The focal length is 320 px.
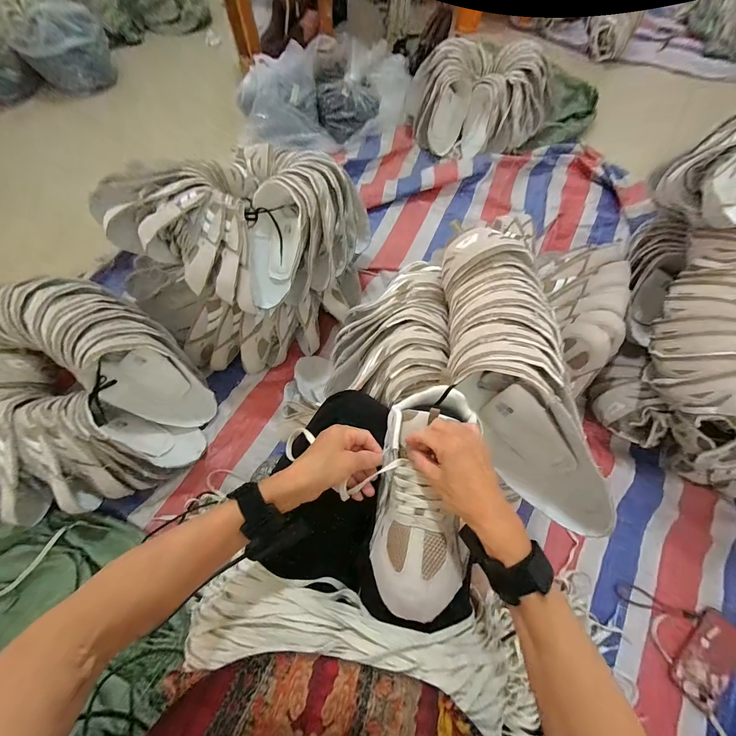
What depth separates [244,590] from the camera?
0.353 meters

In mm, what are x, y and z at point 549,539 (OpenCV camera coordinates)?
(374, 352, 668)

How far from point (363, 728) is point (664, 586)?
0.721 m

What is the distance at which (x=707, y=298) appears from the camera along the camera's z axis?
22.52 inches

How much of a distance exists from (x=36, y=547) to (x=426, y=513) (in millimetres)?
723

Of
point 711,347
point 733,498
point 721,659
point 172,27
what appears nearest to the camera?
point 711,347

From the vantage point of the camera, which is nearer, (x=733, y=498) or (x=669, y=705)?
(x=669, y=705)

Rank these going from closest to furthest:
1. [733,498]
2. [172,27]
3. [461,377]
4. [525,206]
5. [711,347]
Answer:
[461,377]
[711,347]
[733,498]
[525,206]
[172,27]

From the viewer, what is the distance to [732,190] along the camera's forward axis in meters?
0.628

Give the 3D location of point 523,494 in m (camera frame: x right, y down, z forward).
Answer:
(0.225, 0.182, 0.468)

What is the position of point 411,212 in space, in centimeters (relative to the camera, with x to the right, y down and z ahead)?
(13.1, -47.2, 98.3)

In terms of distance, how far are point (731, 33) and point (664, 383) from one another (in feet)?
5.495

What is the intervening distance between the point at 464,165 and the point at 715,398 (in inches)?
35.04

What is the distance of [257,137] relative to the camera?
38.52 inches

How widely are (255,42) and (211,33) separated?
0.469 m

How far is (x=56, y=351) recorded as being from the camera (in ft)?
1.996

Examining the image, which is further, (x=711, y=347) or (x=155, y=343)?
(x=155, y=343)

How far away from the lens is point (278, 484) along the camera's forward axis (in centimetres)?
31.4

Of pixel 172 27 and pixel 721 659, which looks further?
pixel 172 27

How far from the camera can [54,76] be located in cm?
107.7

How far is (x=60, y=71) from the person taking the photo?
108.8 centimetres

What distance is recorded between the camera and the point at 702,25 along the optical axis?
51.65 inches

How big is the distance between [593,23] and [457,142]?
804 mm
